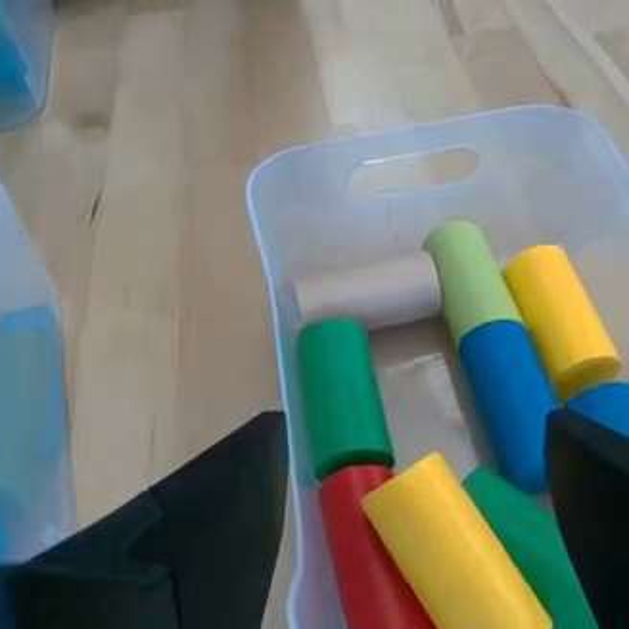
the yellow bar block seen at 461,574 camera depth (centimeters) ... 17.7
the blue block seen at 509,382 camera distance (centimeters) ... 23.3
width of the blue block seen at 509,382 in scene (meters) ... 0.028
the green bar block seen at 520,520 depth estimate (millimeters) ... 201
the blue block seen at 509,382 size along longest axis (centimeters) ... 6.7
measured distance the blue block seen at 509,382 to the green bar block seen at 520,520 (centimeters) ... 5.4
